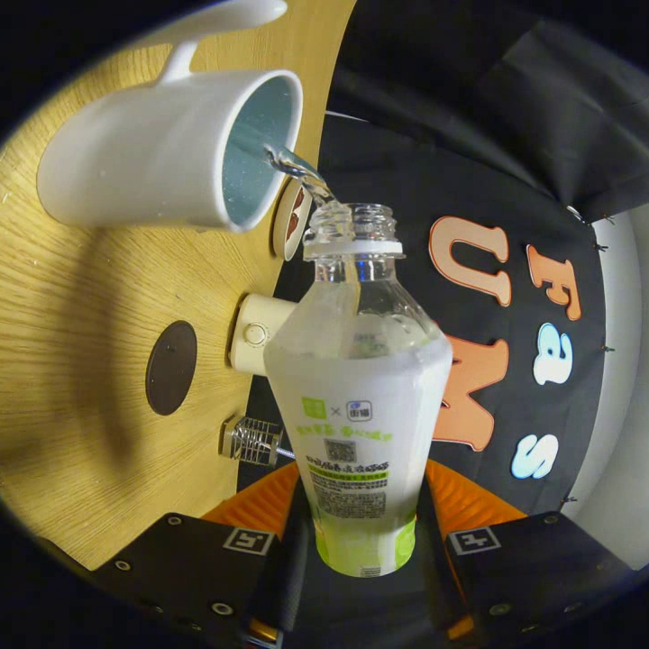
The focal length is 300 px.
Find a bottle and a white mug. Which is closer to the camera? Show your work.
Bottle: at (360, 357), depth ~ 7.3 cm
White mug: at (183, 165), depth ~ 4.4 cm
Comparison: 4.4 < 7.3
Closer to the camera: white mug
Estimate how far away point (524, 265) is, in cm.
90.1
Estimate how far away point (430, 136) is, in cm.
77.9
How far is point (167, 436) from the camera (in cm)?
22.8
